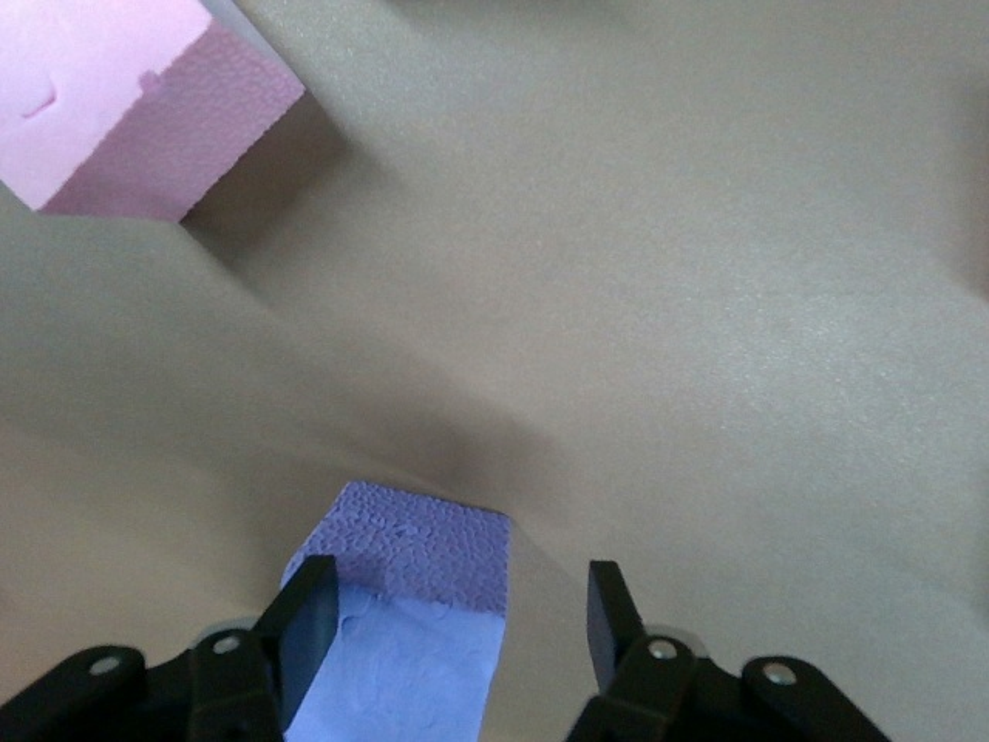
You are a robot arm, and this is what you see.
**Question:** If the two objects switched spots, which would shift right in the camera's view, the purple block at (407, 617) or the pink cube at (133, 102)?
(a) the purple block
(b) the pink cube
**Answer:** b

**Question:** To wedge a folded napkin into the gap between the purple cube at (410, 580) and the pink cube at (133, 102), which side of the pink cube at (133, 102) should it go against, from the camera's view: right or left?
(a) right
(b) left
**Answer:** a

